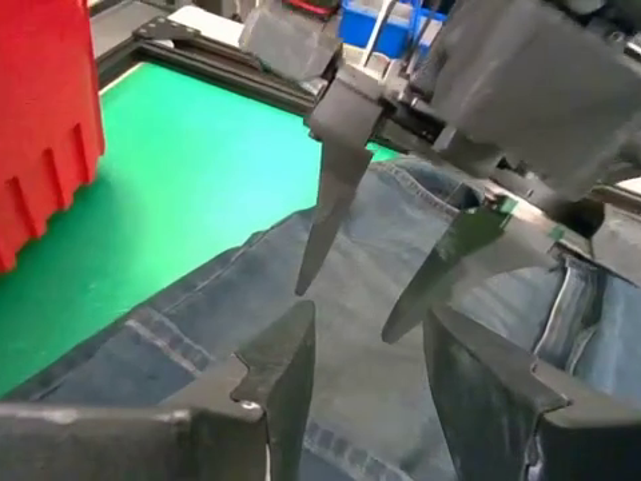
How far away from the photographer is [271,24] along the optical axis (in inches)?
6.25

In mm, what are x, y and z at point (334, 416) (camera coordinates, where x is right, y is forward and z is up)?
(9, 273, -112)

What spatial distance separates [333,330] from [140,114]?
31.1 centimetres

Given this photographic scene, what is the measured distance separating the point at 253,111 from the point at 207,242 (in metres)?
0.206

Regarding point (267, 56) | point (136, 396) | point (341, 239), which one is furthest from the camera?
point (341, 239)

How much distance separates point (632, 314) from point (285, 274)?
284 millimetres

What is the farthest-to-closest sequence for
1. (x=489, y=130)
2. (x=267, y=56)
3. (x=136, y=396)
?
(x=136, y=396) → (x=267, y=56) → (x=489, y=130)

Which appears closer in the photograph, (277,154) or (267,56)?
(267,56)

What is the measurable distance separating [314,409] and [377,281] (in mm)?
118

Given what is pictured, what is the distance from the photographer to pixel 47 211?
31.2 cm

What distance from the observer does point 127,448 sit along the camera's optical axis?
1.40 inches

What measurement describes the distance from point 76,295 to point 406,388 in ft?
0.791

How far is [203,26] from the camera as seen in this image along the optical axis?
23.21 inches

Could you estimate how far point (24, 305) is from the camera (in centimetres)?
29.2

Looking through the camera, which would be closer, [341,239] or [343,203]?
[343,203]

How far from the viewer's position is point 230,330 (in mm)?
301

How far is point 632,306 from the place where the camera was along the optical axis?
35.5 centimetres

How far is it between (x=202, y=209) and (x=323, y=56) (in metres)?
0.251

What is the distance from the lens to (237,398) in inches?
2.32

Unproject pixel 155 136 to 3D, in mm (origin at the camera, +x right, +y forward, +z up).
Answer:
(-167, 435, 104)

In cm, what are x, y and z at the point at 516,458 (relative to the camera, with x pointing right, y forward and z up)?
(2.8, 6.1, -3.1)

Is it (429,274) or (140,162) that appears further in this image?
(140,162)

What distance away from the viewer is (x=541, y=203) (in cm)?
18.3
